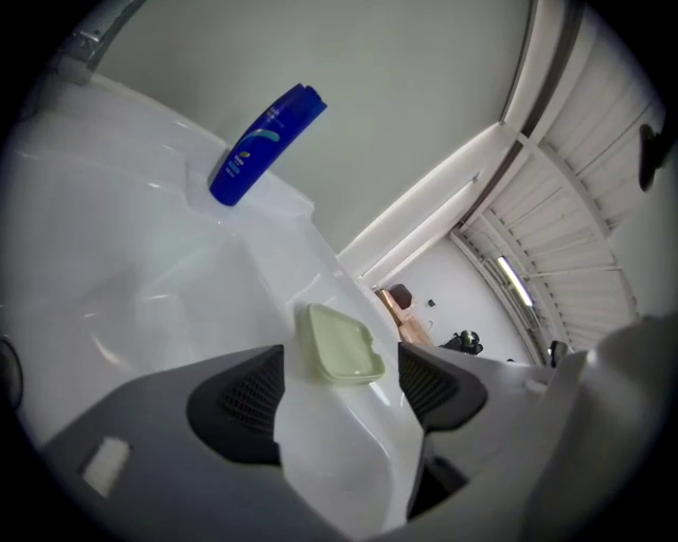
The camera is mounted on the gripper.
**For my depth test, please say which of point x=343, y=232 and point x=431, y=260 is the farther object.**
Point x=431, y=260.

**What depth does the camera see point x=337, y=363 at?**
14.6cm.

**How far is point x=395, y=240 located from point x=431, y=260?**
347.7cm.

